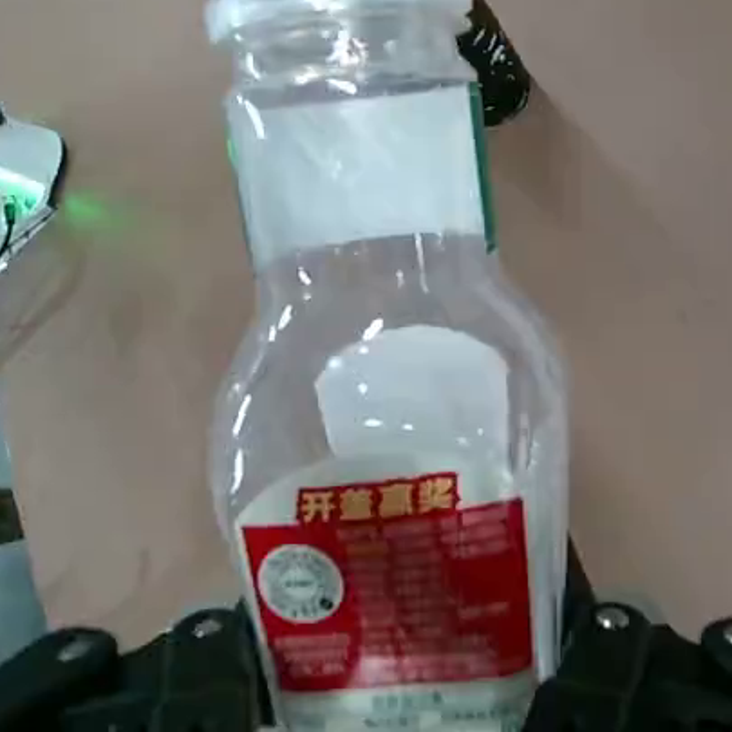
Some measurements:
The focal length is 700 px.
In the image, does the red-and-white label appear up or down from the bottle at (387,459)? down
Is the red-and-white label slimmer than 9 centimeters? yes
